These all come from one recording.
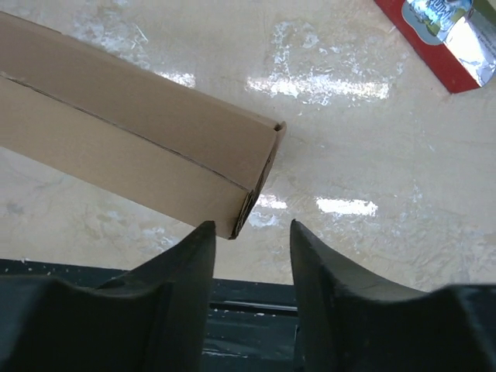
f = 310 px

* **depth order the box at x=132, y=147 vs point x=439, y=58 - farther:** point x=439, y=58
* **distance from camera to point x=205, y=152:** 156 millimeters
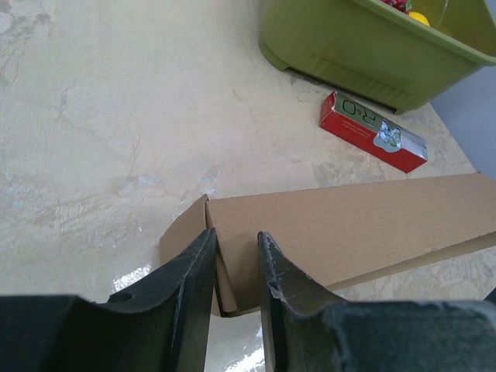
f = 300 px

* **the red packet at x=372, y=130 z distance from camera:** 468 millimeters
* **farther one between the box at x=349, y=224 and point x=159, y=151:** point x=159, y=151
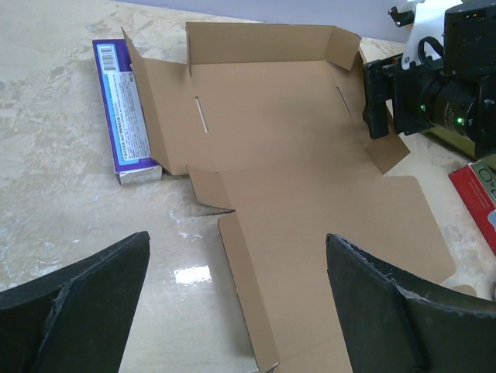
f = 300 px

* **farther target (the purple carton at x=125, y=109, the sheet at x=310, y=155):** the sheet
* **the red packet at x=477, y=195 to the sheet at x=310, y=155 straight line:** 300 millimeters
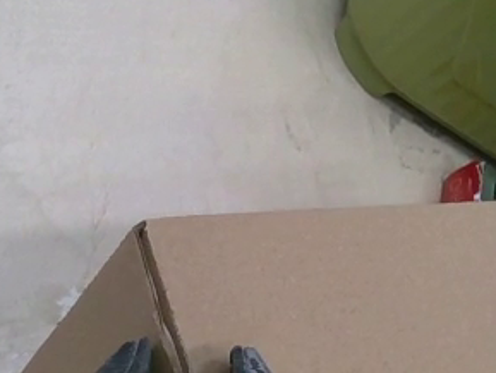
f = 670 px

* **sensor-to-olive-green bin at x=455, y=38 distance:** 479 millimeters
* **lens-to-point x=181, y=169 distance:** 405 millimeters
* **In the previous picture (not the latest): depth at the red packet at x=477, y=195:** 504 millimeters
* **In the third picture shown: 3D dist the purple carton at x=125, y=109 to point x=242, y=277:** 241 millimeters
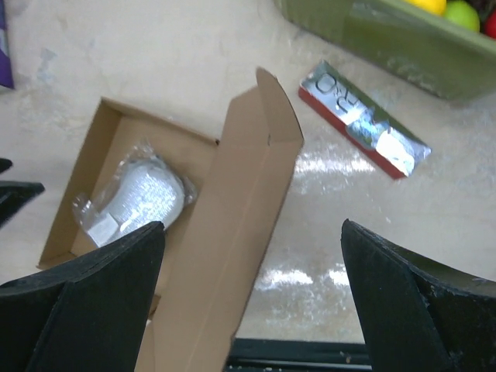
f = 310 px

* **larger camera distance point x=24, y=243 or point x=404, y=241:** point x=24, y=243
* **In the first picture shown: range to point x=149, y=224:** 368 millimeters
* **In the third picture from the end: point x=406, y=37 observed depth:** 642 millimeters
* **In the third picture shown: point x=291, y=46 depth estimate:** 499 millimeters
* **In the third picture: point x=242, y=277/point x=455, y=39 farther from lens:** point x=242, y=277
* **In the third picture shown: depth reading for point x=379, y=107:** 386 millimeters
